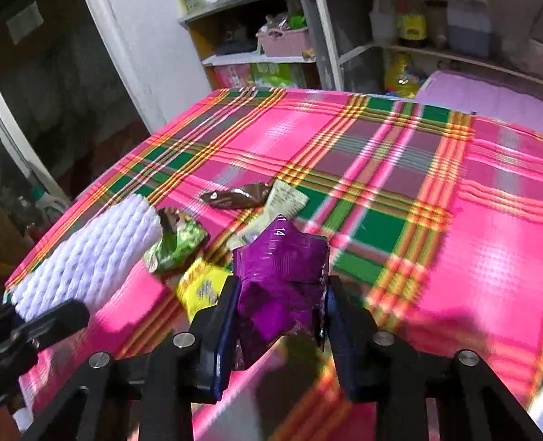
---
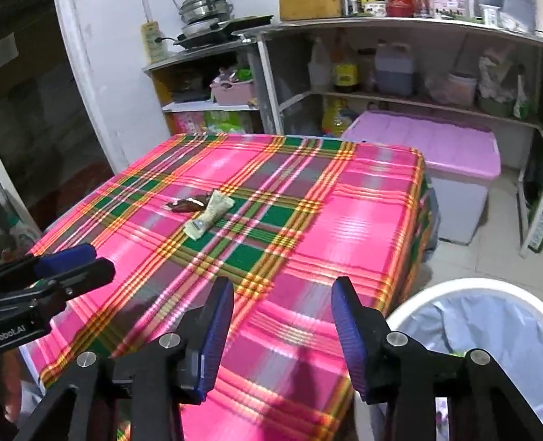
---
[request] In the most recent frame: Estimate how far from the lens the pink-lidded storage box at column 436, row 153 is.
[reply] Approx. 74.7 cm.
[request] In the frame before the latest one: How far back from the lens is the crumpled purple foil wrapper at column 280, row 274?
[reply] Approx. 10.1 cm.
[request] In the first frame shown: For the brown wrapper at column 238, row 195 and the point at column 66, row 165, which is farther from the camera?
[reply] The point at column 66, row 165.
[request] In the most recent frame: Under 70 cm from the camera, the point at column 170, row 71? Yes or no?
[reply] No.
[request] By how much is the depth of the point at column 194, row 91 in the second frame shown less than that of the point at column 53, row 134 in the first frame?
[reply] 80.9 cm.
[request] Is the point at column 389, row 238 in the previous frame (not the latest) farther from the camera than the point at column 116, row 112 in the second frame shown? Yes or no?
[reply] No.
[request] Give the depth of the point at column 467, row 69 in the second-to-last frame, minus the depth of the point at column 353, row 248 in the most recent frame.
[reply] 43.9 cm.
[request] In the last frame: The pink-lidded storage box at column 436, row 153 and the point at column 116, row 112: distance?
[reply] Approx. 142.9 cm.
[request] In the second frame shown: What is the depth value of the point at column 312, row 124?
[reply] Approx. 134.1 cm.
